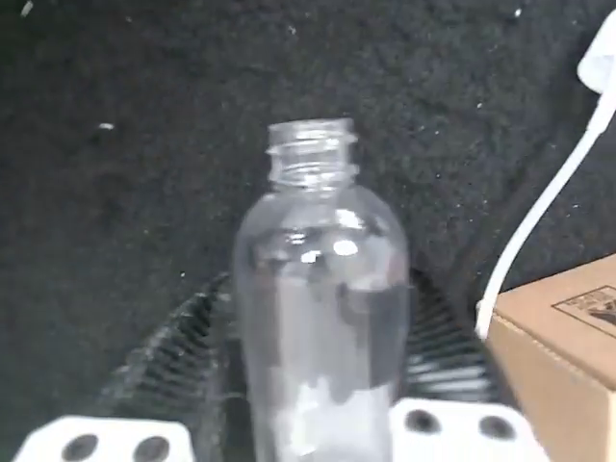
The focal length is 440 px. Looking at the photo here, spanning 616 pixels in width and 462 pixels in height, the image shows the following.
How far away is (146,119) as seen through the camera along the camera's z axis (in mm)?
107

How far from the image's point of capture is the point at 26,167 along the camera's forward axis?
103 mm

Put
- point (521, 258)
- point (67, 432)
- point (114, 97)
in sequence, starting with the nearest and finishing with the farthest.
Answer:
point (67, 432)
point (114, 97)
point (521, 258)

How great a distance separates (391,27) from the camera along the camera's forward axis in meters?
0.117

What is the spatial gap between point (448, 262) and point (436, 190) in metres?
0.025

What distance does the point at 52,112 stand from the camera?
101 millimetres

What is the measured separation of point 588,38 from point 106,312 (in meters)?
0.163

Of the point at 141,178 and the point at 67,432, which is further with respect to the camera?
the point at 141,178

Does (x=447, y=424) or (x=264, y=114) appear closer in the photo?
(x=447, y=424)

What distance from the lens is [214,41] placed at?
0.107 metres

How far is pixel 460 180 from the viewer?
0.134 m

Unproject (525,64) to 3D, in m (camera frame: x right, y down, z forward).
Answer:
(0.066, -0.048, 0.130)

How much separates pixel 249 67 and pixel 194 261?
53 millimetres

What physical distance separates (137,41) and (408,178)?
3.16 inches

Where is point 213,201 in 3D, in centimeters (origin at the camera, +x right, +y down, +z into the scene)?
(-2.4, -0.7, 11.7)

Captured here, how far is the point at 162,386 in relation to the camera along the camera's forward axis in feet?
0.291

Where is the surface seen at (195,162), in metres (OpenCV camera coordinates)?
(-0.028, -0.017, 0.113)

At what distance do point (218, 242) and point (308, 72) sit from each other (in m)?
0.051

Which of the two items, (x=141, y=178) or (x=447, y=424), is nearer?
(x=447, y=424)

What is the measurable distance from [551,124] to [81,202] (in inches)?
5.43

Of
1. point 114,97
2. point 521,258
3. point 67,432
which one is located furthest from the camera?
point 521,258

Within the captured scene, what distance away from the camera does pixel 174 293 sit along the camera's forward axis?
123 millimetres

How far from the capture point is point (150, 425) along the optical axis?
7.7 cm
